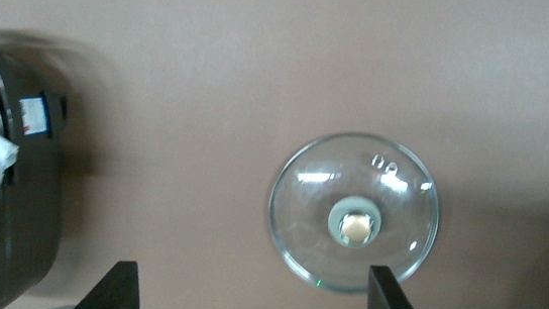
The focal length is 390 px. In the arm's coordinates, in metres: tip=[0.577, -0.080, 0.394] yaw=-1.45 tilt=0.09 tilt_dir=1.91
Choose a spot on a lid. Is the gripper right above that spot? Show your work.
Lid: at (353, 209)
Where the gripper would land: (297, 151)
Offset right in the image ≈ 0.076 m
Offset up in the image ≈ -0.072 m
Image right, in the arm's axes = (cos(yaw), sin(yaw)) = (cos(-1.45), sin(-1.45)) = (0.121, -0.993)
Image up, in the arm's axes = (-sin(yaw), cos(yaw)) = (0.993, 0.121)
Move = offset right × image right + offset up × image up = 0.076 × (0.121, -0.993) + (-0.072) × (0.993, 0.121) = (-0.062, -0.084) m
New position = tip + move = (0.577, -0.080) + (-0.062, -0.084) = (0.515, -0.164) m
Distance to move = √((-0.062)² + (-0.084)²) = 0.104 m
Lined up (within 0.02 m)? 0.104 ≥ 0.02, so no
